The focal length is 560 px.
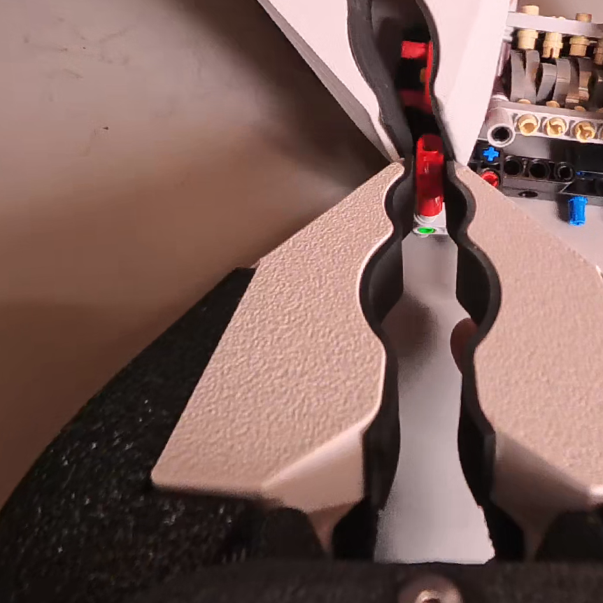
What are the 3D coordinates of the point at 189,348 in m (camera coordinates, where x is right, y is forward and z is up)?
(-0.014, 0.089, -0.006)

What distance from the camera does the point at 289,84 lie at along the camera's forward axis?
0.187m

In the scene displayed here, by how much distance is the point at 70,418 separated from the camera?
176 mm

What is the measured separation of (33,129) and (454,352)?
14.8 cm

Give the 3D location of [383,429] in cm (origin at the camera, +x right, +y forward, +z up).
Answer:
(1.1, 7.5, -1.6)

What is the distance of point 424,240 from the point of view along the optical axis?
171 mm

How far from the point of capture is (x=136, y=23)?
199mm

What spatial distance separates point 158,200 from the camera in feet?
0.609

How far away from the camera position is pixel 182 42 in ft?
0.641

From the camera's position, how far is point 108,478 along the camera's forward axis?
0.245 feet

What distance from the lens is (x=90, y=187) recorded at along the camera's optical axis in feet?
0.621

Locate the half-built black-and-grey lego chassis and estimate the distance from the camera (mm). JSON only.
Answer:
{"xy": [599, 112], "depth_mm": 135}
